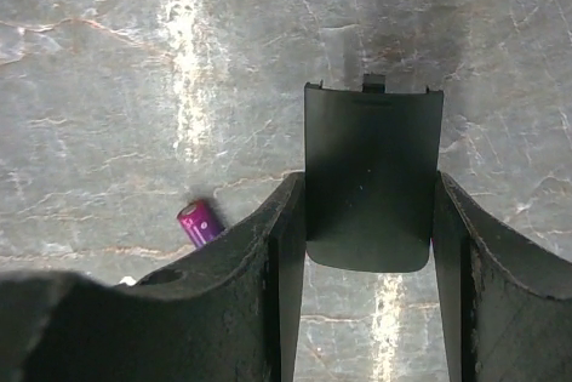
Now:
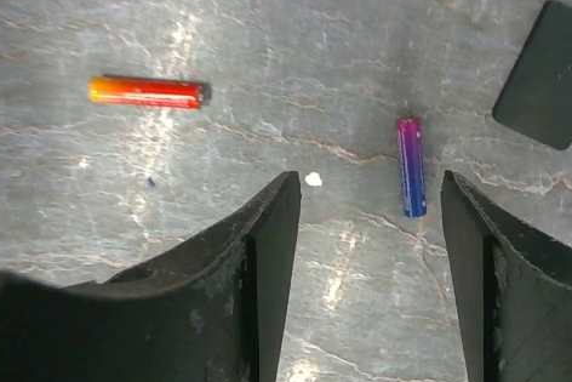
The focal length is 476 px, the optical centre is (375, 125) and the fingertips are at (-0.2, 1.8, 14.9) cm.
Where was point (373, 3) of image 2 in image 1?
[96, 92]
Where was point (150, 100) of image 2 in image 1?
out of view
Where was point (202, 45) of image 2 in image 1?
out of view
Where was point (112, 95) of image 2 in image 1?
out of view
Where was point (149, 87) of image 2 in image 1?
out of view
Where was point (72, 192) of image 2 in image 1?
out of view
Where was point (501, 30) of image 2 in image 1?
[261, 79]
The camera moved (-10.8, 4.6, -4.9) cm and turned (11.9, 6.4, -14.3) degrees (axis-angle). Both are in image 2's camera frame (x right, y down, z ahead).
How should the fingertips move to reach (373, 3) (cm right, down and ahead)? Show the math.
Match in image 1: (96, 92)
Lens distortion: small
Corrected for the turn = (96, 92) rotated by (-11.9, -6.4, 14.3) degrees = (28, 112)
Parallax in x = 28 - 373 = -345 px
Pixels from centre = 28 - 375 = -347 px
Depth = (focal length * move right - pixels from centre * move ahead) / parallax = (476 * (-10.8) - (-347) * (-4.9)) / (-345) = (-5140.8 - 1700.3) / (-345) = -6841.1 / (-345) = 19.8 cm
Right of the camera = (x - centre x) * depth / focal length = (373 - 375) * 19.8 / 476 = -0.1 cm
Down from the camera = (y - centre y) * depth / focal length = (3 - 125) * 19.8 / 476 = -5.1 cm
Offset = (right, down, depth) - fingertips = (-0.1, -5.1, 19.8) - (-0.2, 1.8, 14.9) = (0.1, -6.9, 4.9) cm
Between the fingers? no
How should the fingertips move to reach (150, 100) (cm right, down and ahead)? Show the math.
Match in image 1: out of view, so can't triangulate
Depth by eye ≈ 18.9 cm
Right of the camera = (x - centre x) * depth / focal length = (150 - 375) * 18.9 / 476 = -8.9 cm
Down from the camera = (y - centre y) * depth / focal length = (100 - 125) * 18.9 / 476 = -1.0 cm
Offset = (right, down, depth) - fingertips = (-8.9, -1.0, 18.9) - (-0.2, 1.8, 14.9) = (-8.7, -2.8, 4.0) cm
Between the fingers? no
